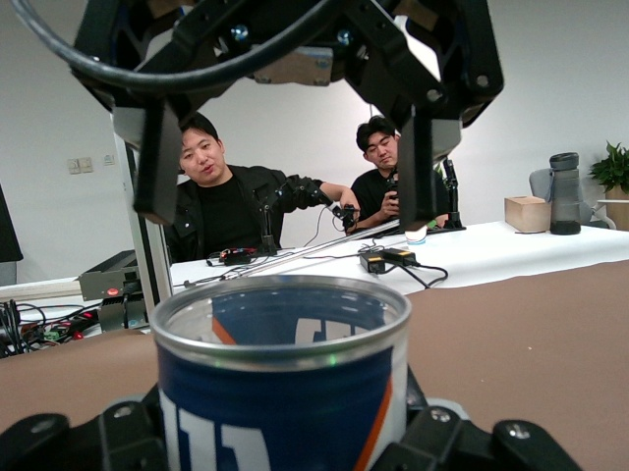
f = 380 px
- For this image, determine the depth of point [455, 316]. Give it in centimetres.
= 60.6
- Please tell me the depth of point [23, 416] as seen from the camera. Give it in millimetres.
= 450
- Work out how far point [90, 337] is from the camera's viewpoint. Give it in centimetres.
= 65.3
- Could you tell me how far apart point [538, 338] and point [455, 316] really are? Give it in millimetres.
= 124
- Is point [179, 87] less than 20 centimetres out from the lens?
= yes
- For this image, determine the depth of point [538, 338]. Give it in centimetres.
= 50.9
